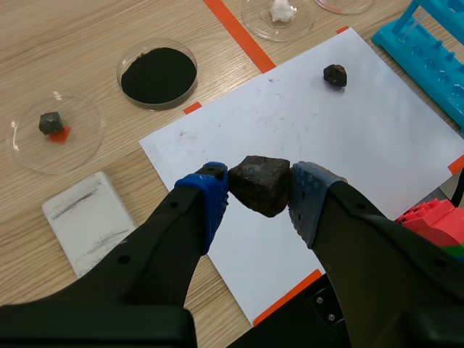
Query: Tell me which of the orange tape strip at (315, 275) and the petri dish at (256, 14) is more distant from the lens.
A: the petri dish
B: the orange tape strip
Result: A
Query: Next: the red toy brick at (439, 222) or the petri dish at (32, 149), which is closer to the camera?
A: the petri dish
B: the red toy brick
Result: B
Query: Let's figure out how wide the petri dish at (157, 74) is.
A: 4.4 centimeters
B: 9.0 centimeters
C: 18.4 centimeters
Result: B
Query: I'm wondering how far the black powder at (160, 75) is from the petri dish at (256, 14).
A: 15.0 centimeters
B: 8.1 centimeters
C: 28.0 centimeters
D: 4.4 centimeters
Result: A
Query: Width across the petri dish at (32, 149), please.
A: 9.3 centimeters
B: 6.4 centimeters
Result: A
